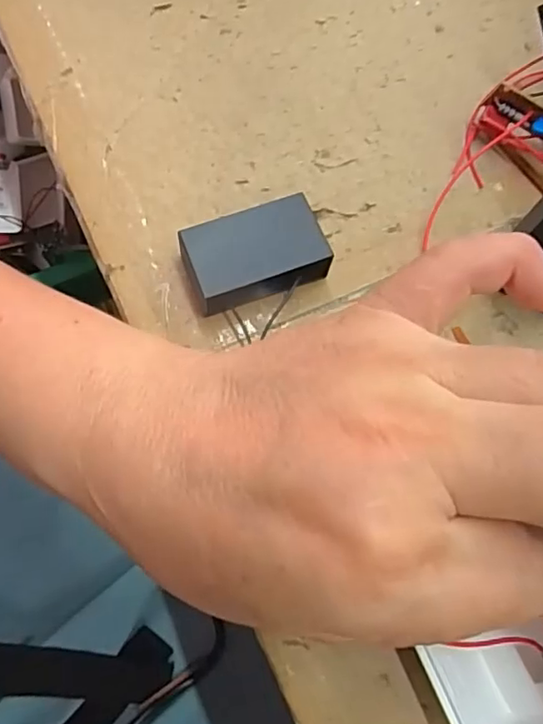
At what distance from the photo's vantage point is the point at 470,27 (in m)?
0.26

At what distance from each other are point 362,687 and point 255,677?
0.724ft

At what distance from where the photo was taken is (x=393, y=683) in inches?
7.13

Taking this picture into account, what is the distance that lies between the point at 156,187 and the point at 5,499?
0.24 metres

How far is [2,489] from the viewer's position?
1.180 feet

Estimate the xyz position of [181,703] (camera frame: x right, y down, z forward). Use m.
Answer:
(-0.057, 0.207, 0.365)

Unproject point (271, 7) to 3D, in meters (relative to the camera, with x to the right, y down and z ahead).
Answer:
(0.000, -0.166, 0.260)

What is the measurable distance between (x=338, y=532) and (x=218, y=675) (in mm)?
316

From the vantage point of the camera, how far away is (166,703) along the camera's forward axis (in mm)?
364

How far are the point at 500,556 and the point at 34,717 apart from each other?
317mm

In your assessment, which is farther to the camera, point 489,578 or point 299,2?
point 299,2

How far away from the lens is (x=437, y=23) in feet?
0.86

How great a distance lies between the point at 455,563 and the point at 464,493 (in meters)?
0.01

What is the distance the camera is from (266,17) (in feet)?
0.84

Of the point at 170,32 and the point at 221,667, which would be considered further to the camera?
the point at 221,667

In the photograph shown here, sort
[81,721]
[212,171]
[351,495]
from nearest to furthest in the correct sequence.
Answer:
[351,495] → [212,171] → [81,721]

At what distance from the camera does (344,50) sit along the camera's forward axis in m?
0.25

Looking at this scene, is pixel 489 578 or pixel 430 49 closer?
pixel 489 578

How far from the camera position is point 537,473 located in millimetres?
110

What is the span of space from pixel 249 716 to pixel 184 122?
0.34 meters

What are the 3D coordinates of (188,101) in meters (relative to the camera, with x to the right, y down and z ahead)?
(-0.036, -0.113, 0.241)

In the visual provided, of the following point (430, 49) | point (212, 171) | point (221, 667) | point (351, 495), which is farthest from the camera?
point (221, 667)

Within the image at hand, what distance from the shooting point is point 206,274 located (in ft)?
0.64
